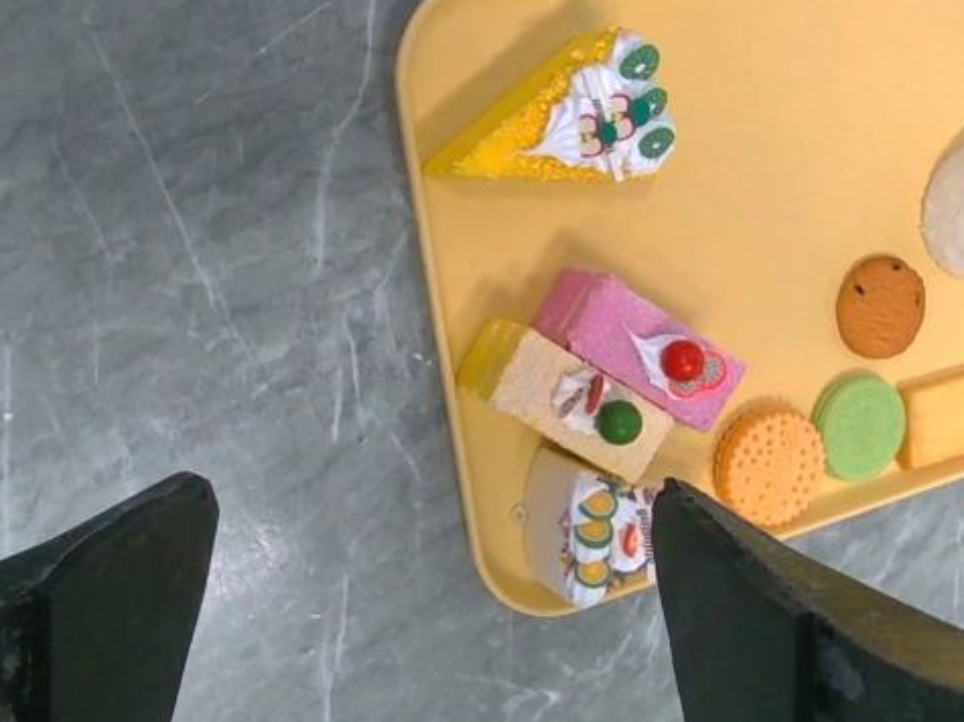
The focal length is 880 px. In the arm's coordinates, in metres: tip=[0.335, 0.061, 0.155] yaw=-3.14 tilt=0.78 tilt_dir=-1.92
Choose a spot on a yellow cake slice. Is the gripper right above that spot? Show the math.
Yellow cake slice: at (577, 128)
Going straight down, the gripper lands at: (300, 371)
Error right in the picture: about 0.076 m
Error up in the picture: about 0.076 m
Picture right, in the arm's axes = (cos(yaw), sin(yaw)) = (cos(-3.14), sin(-3.14)) = (-1.000, -0.002)
Picture up, in the arm's axes = (-sin(yaw), cos(yaw)) = (0.002, -1.000)
Move = error right * picture right + error up * picture up = 0.076 * (-1.000, -0.002) + 0.076 * (0.002, -1.000) = (-0.076, -0.076) m
Goal = tip + move = (0.335, 0.061) + (-0.076, -0.076) = (0.259, -0.015) m
Distance to move = sqrt((-0.076)^2 + (-0.076)^2) = 0.107 m
Lined up (within 0.02 m)? 0.107 >= 0.02, so no
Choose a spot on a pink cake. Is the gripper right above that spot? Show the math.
Pink cake: at (595, 317)
Going straight down, the gripper lands at: (300, 371)
Error right in the picture: about 0.088 m
Error up in the picture: about 0.019 m
Picture right, in the arm's axes = (cos(yaw), sin(yaw)) = (cos(-3.14), sin(-3.14)) = (-1.000, -0.002)
Picture up, in the arm's axes = (-sin(yaw), cos(yaw)) = (0.002, -1.000)
Move = error right * picture right + error up * picture up = 0.088 * (-1.000, -0.002) + 0.019 * (0.002, -1.000) = (-0.088, -0.019) m
Goal = tip + move = (0.335, 0.061) + (-0.088, -0.019) = (0.247, 0.042) m
Distance to move = sqrt((-0.088)^2 + (-0.019)^2) = 0.090 m
Lined up (within 0.02 m)? 0.090 >= 0.02, so no
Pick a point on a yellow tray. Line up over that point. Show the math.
Yellow tray: at (845, 43)
Going straight down, the gripper lands at: (300, 371)
Error right in the picture: about 0.206 m
Error up in the picture: about 0.119 m
Picture right, in the arm's axes = (cos(yaw), sin(yaw)) = (cos(-3.14), sin(-3.14)) = (-1.000, -0.002)
Picture up, in the arm's axes = (-sin(yaw), cos(yaw)) = (0.002, -1.000)
Move = error right * picture right + error up * picture up = 0.206 * (-1.000, -0.002) + 0.119 * (0.002, -1.000) = (-0.206, -0.119) m
Goal = tip + move = (0.335, 0.061) + (-0.206, -0.119) = (0.129, -0.058) m
Distance to move = sqrt((-0.206)^2 + (-0.119)^2) = 0.238 m
Already lined up (within 0.02 m)? 0.238 >= 0.02, so no
